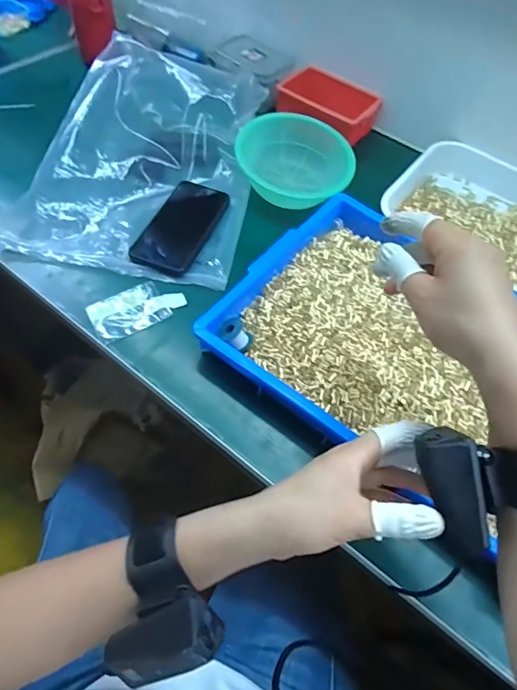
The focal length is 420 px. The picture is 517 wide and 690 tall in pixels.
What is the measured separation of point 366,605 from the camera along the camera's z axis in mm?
533

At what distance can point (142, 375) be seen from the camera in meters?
0.437

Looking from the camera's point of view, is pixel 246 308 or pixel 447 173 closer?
pixel 246 308

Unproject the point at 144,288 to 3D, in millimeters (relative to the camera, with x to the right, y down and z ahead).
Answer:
(-135, -67, 496)

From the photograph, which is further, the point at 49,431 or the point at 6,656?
the point at 49,431

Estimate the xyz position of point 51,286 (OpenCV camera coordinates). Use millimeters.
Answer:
(-242, -68, 489)

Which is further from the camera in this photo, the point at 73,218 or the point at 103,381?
the point at 103,381

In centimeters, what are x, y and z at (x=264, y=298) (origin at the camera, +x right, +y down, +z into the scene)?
(0.7, -5.4, 48.2)

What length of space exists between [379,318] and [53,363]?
0.943 metres

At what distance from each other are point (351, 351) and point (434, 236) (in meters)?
0.191

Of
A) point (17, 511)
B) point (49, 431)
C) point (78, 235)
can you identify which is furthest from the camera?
point (17, 511)

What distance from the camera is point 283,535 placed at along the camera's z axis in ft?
0.835

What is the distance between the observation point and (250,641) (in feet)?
1.533

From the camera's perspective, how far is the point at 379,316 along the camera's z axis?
0.492m

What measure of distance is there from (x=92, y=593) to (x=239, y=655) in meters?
0.251

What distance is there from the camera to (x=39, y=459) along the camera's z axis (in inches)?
37.93

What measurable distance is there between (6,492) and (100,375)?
470 mm

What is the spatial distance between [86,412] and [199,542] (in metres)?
0.826

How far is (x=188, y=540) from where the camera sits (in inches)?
10.54

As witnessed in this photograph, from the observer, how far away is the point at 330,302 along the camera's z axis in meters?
0.483

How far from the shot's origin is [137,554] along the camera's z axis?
26.8cm

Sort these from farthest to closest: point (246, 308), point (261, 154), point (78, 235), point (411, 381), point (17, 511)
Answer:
point (17, 511), point (261, 154), point (78, 235), point (246, 308), point (411, 381)

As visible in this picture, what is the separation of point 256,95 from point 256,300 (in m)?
0.348
